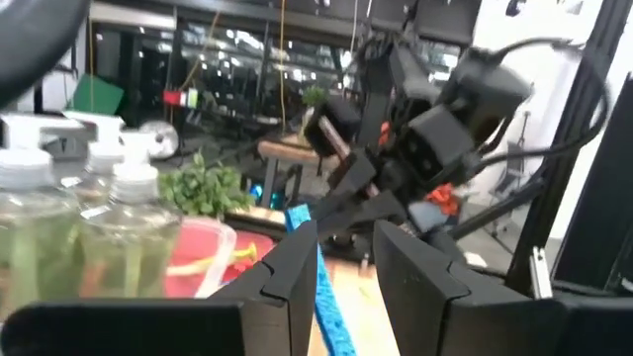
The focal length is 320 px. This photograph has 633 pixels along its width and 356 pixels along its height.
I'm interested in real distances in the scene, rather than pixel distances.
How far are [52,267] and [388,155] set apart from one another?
0.260 meters

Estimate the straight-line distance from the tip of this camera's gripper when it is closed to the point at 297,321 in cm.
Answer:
4.5

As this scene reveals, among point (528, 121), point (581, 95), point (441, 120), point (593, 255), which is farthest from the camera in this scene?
point (528, 121)

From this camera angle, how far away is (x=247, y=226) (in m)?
0.672

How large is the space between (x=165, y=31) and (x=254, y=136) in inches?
72.75

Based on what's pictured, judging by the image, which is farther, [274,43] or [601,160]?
[274,43]

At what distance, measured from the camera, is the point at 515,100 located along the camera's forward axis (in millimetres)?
254

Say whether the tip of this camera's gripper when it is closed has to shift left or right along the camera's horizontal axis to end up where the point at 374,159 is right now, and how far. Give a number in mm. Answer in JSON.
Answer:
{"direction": "right", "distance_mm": 38}

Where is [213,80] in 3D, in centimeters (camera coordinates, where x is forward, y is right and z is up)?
(399.1, -131.8, 125.6)

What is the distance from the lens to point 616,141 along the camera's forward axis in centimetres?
238.8

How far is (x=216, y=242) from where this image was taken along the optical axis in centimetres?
33.8

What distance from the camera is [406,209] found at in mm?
266

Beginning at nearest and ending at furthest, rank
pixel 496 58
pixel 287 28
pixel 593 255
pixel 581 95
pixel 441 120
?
pixel 441 120 < pixel 496 58 < pixel 581 95 < pixel 593 255 < pixel 287 28

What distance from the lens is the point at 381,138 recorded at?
0.288m

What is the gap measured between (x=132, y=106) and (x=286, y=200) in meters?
3.067

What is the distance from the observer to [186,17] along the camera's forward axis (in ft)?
12.925

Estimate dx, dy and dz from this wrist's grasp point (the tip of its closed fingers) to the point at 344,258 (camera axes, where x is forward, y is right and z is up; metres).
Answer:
(0.530, 0.042, -0.136)

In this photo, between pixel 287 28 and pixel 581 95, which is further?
pixel 287 28

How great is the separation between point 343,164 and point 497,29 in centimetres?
422.2

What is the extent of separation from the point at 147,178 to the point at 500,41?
4.311 m

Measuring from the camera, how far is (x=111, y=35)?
421.3cm

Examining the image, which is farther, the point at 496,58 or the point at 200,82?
the point at 200,82

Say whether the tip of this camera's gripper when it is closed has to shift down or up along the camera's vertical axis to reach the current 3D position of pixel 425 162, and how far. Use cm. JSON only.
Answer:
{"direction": "up", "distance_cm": 3.3}

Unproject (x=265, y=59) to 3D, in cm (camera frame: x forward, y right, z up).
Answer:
(387.0, -64.2, 146.8)

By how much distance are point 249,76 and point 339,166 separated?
12.945 ft

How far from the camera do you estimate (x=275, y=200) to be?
91.39 inches

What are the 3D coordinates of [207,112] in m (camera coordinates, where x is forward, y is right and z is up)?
(3.940, -1.373, 0.848)
